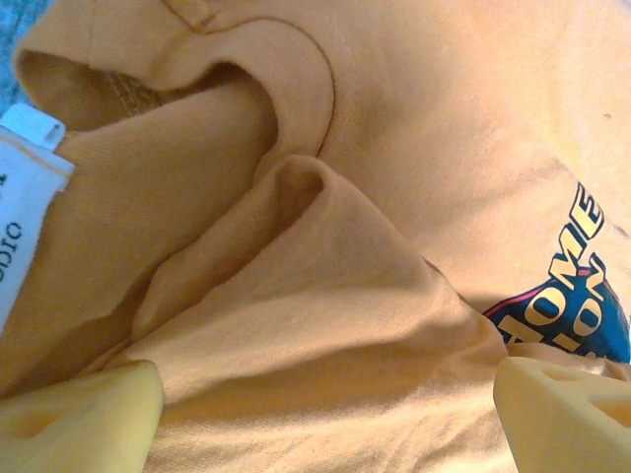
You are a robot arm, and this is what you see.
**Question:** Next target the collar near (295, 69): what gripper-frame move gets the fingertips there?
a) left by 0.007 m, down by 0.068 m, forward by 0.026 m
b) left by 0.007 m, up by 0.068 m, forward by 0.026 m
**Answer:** b

